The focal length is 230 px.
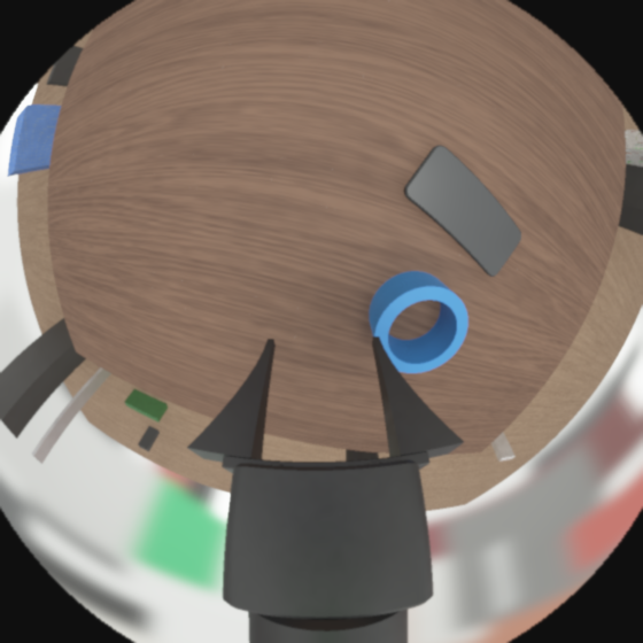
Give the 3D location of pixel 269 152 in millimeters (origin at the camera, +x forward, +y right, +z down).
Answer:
(181, -52, -167)

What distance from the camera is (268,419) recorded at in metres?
0.371

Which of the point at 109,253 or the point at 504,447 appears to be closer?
the point at 109,253

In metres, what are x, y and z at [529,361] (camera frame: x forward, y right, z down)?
(0.284, 0.365, 0.069)

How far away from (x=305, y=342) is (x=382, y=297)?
113 millimetres

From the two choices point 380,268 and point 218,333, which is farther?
point 218,333

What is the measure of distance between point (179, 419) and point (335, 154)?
8.776ft

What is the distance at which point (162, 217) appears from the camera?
0.213 meters

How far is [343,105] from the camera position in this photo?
15.3 centimetres

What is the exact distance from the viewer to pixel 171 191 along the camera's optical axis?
198 mm

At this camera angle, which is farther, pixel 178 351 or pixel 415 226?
pixel 178 351

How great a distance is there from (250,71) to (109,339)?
490 millimetres

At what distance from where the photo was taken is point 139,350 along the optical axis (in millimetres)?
321

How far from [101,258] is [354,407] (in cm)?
47.4

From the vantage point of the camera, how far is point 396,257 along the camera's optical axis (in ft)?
0.746

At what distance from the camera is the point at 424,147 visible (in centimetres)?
16.7

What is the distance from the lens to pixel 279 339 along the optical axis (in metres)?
0.286
